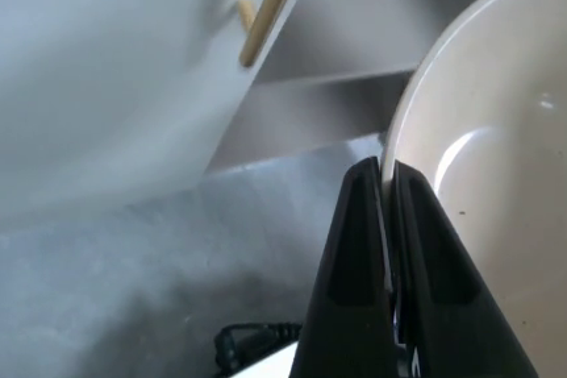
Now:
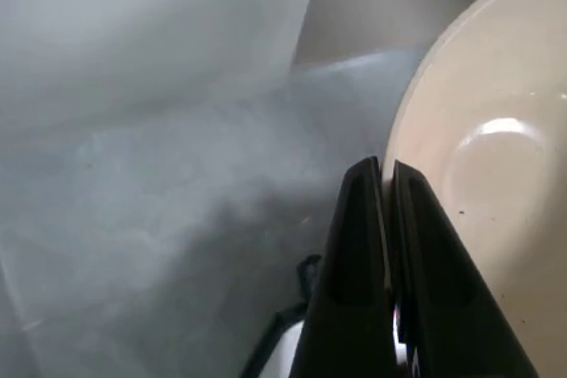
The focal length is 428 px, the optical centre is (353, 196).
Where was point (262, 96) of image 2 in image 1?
[172, 196]
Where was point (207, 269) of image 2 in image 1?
[116, 360]
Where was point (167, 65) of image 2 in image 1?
[114, 175]
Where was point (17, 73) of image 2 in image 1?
[0, 184]
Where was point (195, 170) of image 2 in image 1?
[107, 265]
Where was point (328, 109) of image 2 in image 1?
[231, 206]
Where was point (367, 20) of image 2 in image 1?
[265, 136]
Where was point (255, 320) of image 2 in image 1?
out of view
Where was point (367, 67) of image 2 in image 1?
[264, 171]
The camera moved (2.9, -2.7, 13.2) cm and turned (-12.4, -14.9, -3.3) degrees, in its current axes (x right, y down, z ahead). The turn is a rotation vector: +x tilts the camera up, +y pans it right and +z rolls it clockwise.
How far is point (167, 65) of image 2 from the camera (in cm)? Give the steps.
Match in image 1: (114, 175)
Lens distortion: small
Corrected for the turn = (114, 175) rotated by (12.4, 14.9, 3.3) degrees = (243, 76)
Parallax in x = 243 - 167 = 76 px
Pixels from centre = 243 - 353 = -110 px
Depth = (focal length * move right - pixels from centre * move ahead) / parallax = (428 * 2.9 - (-110) * 13.2) / 76 = (1241.2 - (-1452)) / 76 = 2693.2 / 76 = 35.4 cm
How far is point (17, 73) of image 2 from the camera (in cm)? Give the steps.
Match in image 1: (0, 184)
Lens distortion: too large to triangulate
Depth ≈ 28.6 cm
